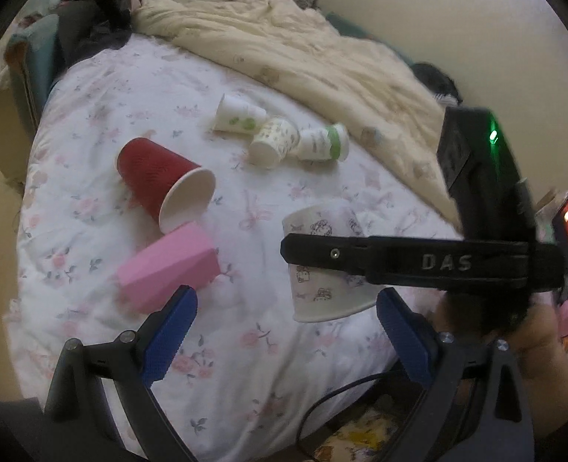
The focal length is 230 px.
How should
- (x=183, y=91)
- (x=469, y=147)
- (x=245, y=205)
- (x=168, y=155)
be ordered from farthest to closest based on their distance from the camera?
(x=183, y=91), (x=245, y=205), (x=168, y=155), (x=469, y=147)

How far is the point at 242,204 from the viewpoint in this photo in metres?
0.31

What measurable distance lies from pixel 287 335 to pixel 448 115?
252mm

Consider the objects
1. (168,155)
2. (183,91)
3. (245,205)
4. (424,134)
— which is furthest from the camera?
(424,134)

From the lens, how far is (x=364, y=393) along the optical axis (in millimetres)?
243

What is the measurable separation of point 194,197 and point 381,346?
0.998 ft

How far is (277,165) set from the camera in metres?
0.37

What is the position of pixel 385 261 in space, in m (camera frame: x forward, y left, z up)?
(0.083, -0.040, -0.012)

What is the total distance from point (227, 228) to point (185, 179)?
0.332ft

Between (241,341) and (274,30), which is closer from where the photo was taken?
(241,341)

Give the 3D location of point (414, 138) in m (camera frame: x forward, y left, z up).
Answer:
(0.551, -0.382, 0.267)

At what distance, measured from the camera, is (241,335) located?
22.5cm

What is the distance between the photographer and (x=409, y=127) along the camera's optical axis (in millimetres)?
561

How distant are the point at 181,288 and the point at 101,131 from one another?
1.164 ft

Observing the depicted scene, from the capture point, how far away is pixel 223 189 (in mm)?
311

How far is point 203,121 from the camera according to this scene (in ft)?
1.19

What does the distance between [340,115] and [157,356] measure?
0.52 metres

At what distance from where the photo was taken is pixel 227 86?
444 mm

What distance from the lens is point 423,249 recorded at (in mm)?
76

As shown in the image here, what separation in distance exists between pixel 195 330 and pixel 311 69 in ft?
1.99

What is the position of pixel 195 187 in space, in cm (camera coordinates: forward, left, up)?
(23.1, 9.6, 4.6)

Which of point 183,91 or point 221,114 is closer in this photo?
point 221,114

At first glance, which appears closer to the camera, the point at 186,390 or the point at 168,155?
the point at 186,390
